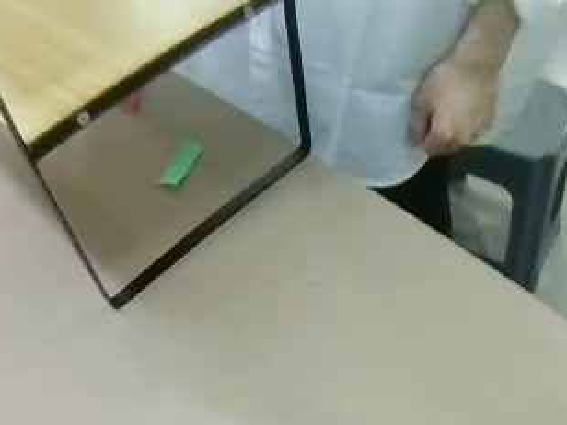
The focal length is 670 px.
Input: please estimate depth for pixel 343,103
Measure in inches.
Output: 29.7 in
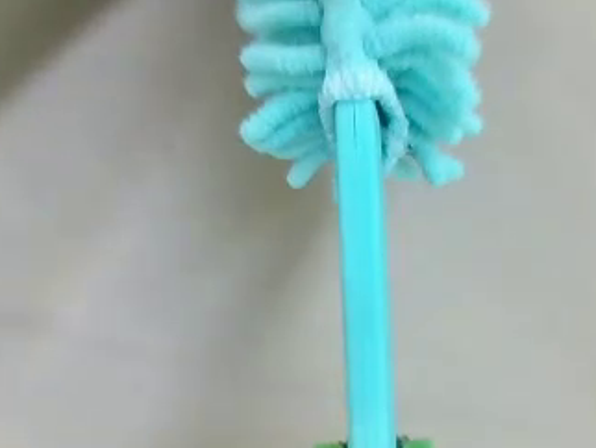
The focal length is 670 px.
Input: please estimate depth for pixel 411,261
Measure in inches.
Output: 13.4 in
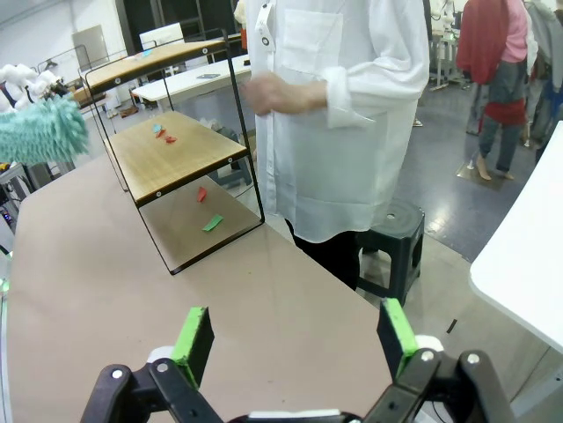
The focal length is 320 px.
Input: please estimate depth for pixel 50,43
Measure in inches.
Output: 144.8 in
